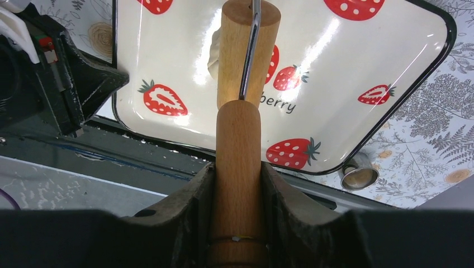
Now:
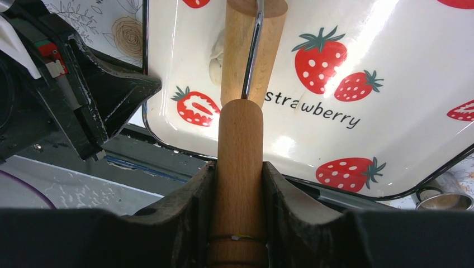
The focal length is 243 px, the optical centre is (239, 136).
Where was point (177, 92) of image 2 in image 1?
[143, 85]
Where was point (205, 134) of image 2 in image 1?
[169, 123]
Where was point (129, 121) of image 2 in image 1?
[99, 111]
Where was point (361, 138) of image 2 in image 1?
[298, 121]
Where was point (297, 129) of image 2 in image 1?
hidden
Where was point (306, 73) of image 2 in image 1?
hidden
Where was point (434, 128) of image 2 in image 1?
[350, 111]
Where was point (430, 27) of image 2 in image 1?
[335, 33]
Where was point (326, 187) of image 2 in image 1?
[275, 166]
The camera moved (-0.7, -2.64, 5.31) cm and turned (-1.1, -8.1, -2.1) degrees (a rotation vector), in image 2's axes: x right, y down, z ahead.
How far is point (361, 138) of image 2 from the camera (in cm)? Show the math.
Same point in image 1: (298, 121)
Lens distortion: small
Without the rotation = (298, 121) rotated by (1.1, 8.1, 2.1) degrees = (337, 118)
Parallax in x = 337 − 361 = -24 px
Pixels from centre = 337 − 239 = 98 px
Depth = (focal length × move right − pixels from centre × move ahead) ÷ parallax = (243 × (-0.7) − 98 × 5.31) ÷ (-24) = (-170.1 − 520.38) ÷ (-24) = -690.48 ÷ (-24) = 28.8 cm
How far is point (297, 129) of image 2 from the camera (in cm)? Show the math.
Same point in image 1: hidden, so can't triangulate
Depth ≈ 28.0 cm
